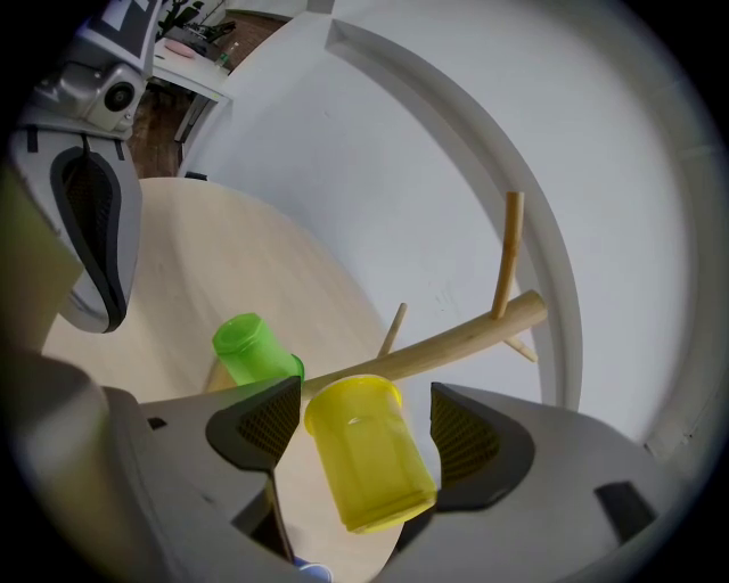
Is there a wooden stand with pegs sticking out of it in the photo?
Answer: Yes, a wooden stand with pegs is in view.
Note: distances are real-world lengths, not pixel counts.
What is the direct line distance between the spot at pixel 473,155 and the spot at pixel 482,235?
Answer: approx 12.5 in
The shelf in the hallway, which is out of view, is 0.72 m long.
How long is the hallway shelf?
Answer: The hallway shelf is 0.72 m long.
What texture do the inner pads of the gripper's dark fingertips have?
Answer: They have a ridged, grid-like texture.
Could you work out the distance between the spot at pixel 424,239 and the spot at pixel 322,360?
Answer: It's about 21.7 in.
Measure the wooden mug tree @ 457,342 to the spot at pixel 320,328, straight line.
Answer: I get 14.1 in.
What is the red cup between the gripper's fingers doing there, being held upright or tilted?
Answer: The cup between the fingers is yellow, not red, and it is tilted.
